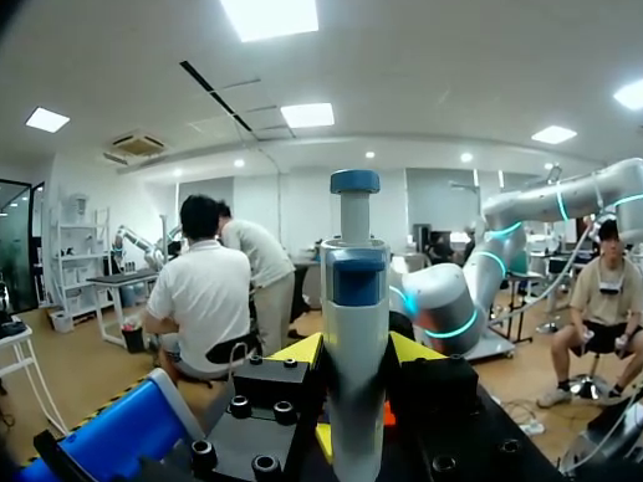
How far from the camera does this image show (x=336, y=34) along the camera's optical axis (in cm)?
151.6

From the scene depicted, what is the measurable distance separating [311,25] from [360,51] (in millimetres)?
538

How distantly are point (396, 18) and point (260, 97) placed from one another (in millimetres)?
1657

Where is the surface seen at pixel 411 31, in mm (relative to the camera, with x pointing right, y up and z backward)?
(605, 1553, -1409)

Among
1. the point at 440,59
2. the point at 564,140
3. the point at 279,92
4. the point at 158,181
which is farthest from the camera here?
the point at 158,181

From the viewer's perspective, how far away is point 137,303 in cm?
388.7

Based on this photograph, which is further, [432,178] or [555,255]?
[432,178]

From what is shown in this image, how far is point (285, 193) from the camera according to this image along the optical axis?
5.422 metres

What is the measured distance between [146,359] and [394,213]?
16.286 ft

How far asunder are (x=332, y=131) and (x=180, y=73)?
2.350 meters

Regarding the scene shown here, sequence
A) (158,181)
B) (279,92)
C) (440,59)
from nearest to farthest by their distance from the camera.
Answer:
(440,59) < (279,92) < (158,181)

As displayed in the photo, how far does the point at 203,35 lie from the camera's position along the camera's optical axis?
4.394 ft

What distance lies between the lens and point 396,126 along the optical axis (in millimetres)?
3371

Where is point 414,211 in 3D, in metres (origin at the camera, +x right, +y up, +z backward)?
(1.947, 0.613, -5.278)

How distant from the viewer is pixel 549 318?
2.240m

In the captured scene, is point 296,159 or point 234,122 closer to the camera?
point 234,122

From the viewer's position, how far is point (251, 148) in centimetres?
380.3

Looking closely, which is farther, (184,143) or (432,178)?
(432,178)

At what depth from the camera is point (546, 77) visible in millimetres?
1455

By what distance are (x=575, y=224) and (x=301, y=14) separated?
7.032m

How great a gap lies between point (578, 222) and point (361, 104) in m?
6.045

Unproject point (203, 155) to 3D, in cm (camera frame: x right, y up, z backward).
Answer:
(-196.2, 136.1, -386.1)

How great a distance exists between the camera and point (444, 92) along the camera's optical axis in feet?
7.484
